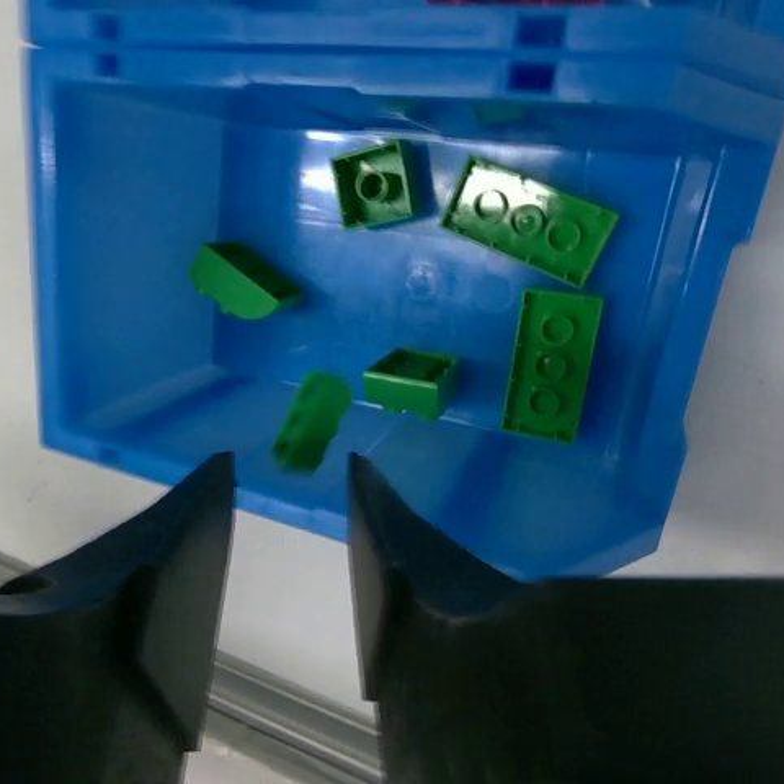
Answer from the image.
Does the left half of the photo contain less or more of the blue bin seen at x=170, y=151 than the right half? Answer: More.
In standard pixel coordinates, does the tiny green brick seen at x=376, y=187 have a larger x-coordinate than the green lego seen at x=503, y=211? Answer: No.
If the green lego seen at x=503, y=211 were stacked directly on top of the tiny green brick seen at x=376, y=187, which way would the green lego seen at x=503, y=211 have to shift sideways in the image: right or left? Answer: Left.
